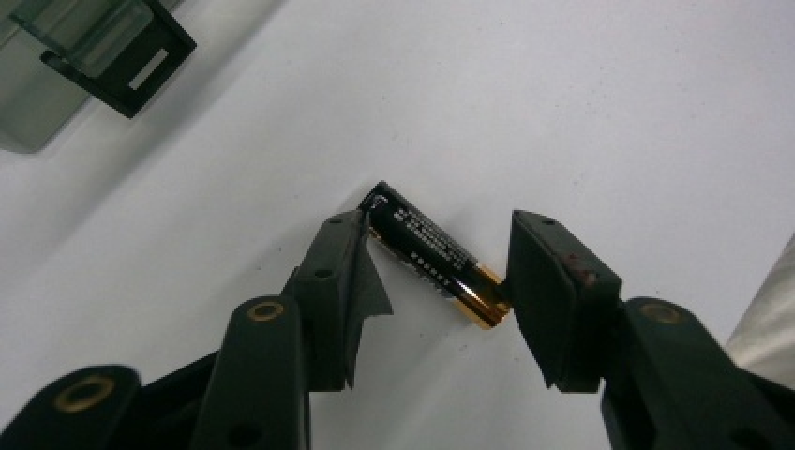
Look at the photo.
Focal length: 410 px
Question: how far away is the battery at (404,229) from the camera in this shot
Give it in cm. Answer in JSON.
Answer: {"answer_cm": 10.7}

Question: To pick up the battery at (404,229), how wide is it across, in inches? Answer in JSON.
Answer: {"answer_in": 0.5}

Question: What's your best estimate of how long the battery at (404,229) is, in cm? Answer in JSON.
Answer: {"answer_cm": 4.8}

